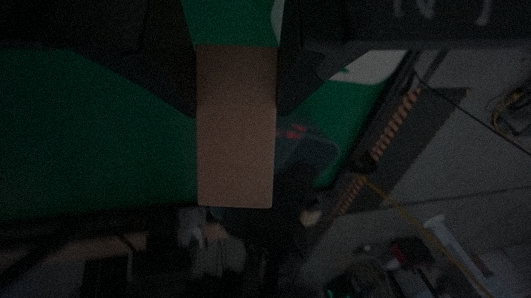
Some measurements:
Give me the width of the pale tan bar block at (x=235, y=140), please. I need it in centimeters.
2.9
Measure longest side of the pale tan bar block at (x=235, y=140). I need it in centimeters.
5.9
